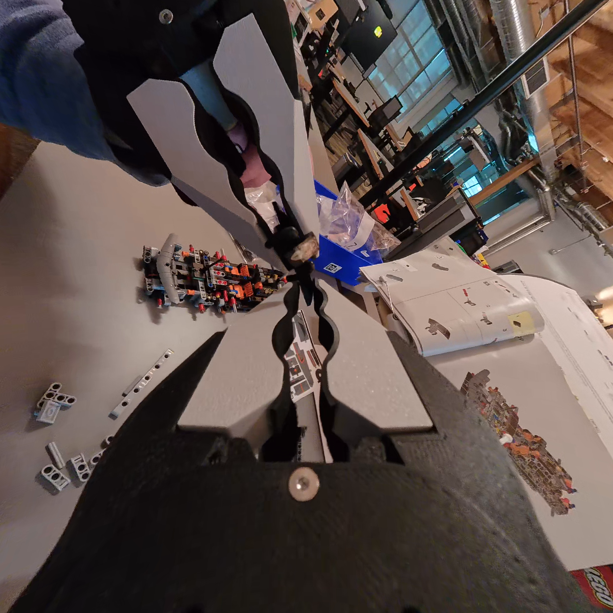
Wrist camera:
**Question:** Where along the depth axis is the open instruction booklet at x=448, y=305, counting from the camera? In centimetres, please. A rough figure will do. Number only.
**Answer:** 40

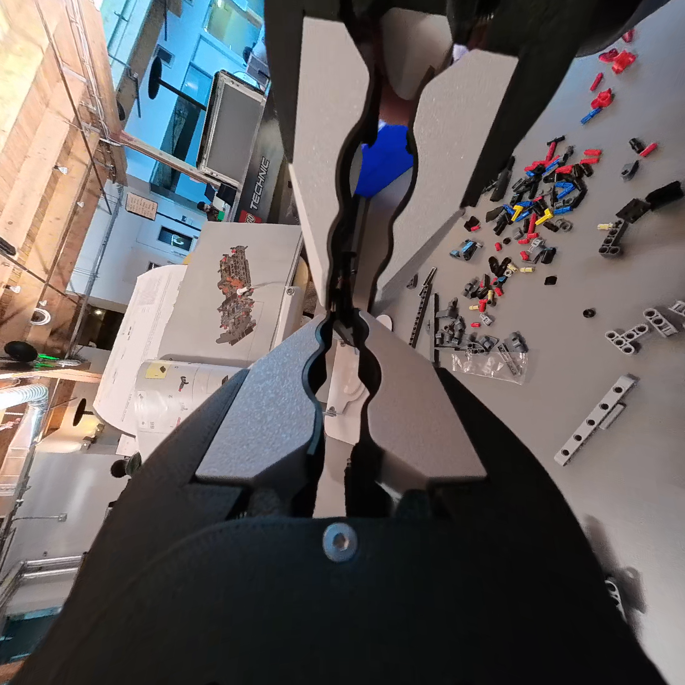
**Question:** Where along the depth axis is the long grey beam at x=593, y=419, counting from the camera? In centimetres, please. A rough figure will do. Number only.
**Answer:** 23

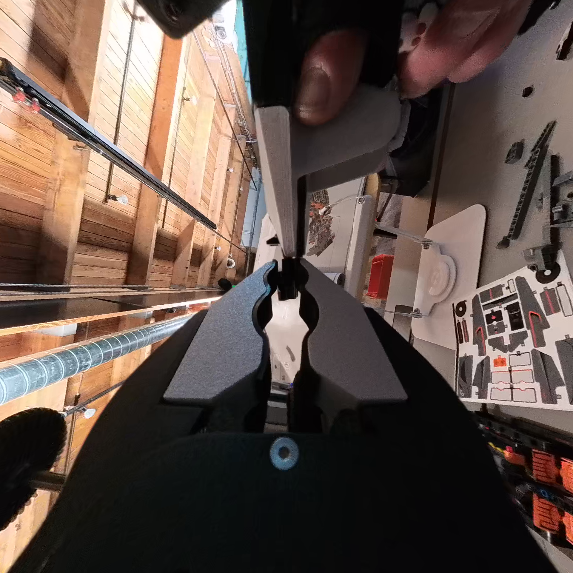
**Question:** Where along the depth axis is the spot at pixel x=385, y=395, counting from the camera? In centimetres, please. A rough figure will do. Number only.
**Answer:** 6

